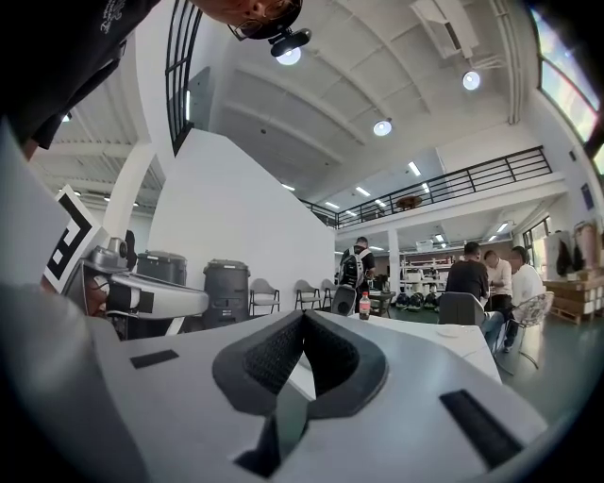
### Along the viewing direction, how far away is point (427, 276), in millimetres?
Around 3119 millimetres.

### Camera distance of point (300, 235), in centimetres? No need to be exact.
The depth is 311 centimetres.

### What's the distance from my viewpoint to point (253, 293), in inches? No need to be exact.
Depth: 84 inches.

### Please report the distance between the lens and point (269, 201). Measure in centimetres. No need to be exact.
Roughly 277 centimetres.

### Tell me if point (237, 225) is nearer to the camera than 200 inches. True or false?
True.

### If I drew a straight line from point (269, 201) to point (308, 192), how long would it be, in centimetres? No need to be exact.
536 centimetres or so.

